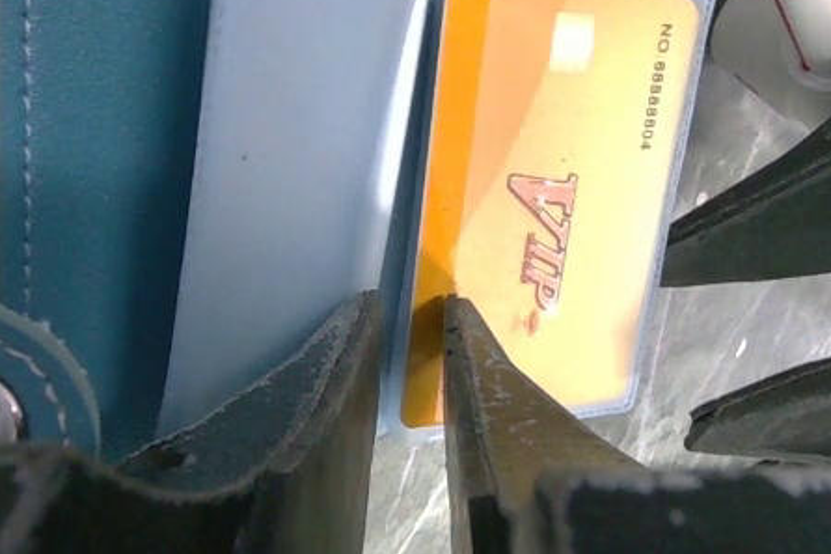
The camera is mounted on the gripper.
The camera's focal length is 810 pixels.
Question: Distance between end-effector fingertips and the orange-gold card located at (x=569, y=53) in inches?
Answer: 2.2

